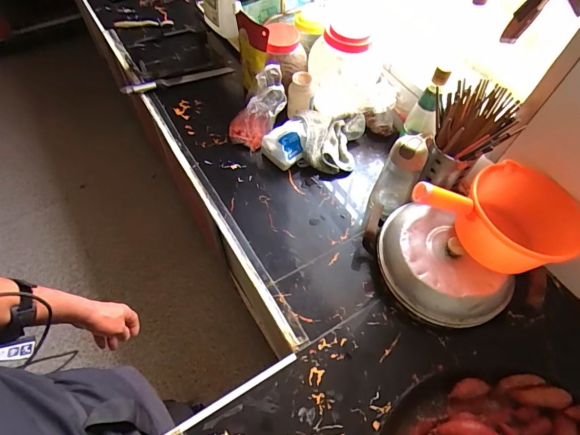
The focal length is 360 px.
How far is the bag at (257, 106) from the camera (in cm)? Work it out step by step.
Opposite edges: (278, 63), (234, 144)
True size ≈ 22.1 cm
Size in pixels = √((278 − 234)² + (144 − 63)²) = 92 px
Depth = focal length × true size ÷ size in pixels = 360 × 22.1 ÷ 92 = 86.5 cm
